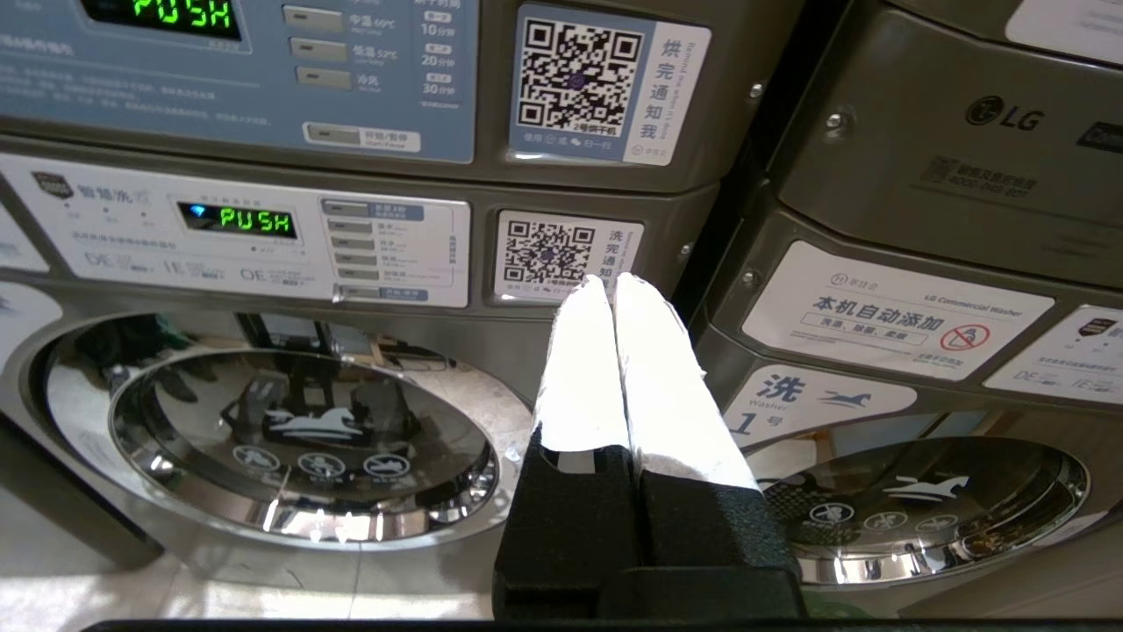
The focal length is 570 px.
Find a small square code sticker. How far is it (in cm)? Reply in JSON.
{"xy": [550, 253], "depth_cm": 40.8}
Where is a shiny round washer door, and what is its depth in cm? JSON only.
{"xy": [297, 429], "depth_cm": 61.7}
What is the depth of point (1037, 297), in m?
0.392
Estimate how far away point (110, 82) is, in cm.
29.3
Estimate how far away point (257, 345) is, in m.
0.493
